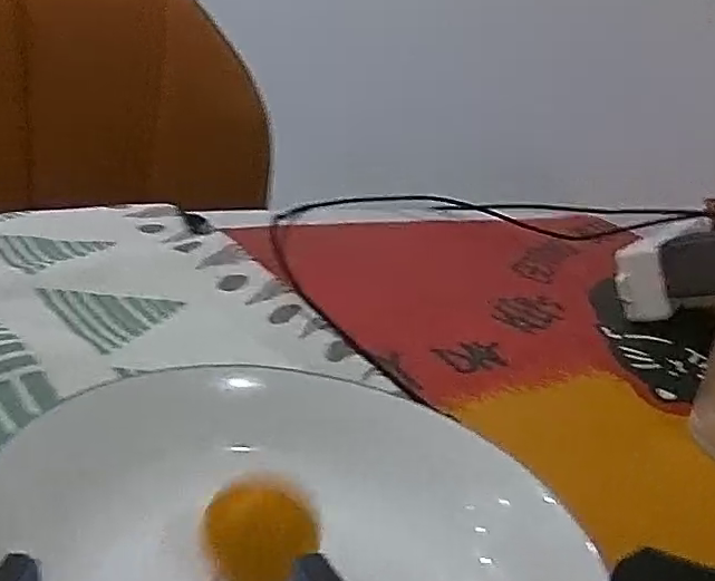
Operator: distance from camera to the spot at (446, 362)?
Robot: 46.6 centimeters
Operator: Tell me which of the spot at (133, 222) and the spot at (353, 194) is more distant from the lens.
Robot: the spot at (353, 194)
Operator: Between the spot at (328, 22) and the spot at (137, 471), which is at greater depth?
Robot: the spot at (328, 22)
Operator: What's the camera depth reading for the spot at (288, 60)?
Robot: 129.3 centimeters
Operator: distance from the spot at (353, 194) to the spot at (680, 349)?
Robot: 70.9 centimeters
Operator: Estimate how far from the lens the spot at (680, 349) is.
Robot: 57.7 centimeters
Operator: Checking: how far is the spot at (133, 222) from the spot at (328, 22)?
Robot: 77.2 centimeters
Operator: Could you work out the distance between the spot at (137, 471) and the spot at (288, 60)?
Robot: 110.2 centimeters
